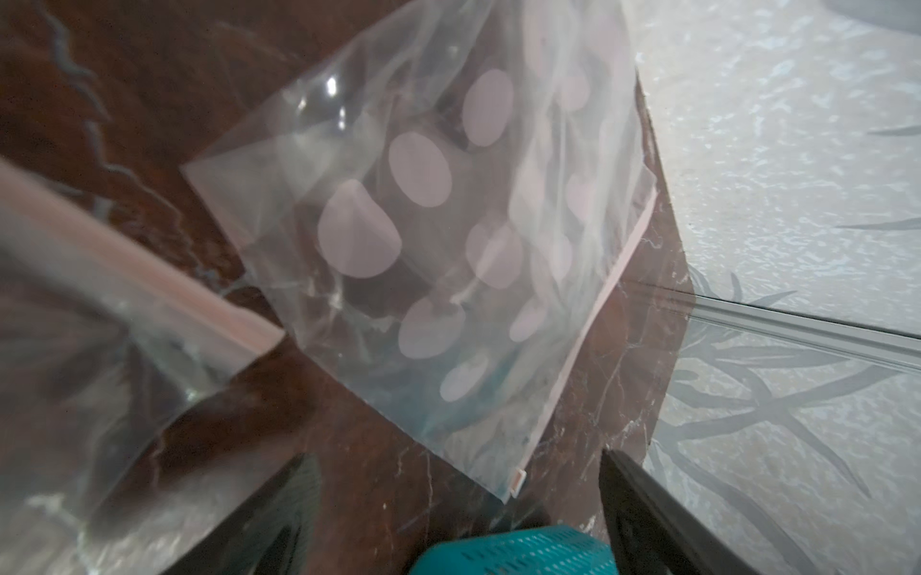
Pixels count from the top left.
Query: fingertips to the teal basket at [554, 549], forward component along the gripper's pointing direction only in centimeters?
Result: About 4.6 cm.
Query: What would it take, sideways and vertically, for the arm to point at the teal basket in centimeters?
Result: 6.0 cm to the right / 13.8 cm down.
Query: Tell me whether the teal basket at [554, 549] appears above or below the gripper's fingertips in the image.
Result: Below.
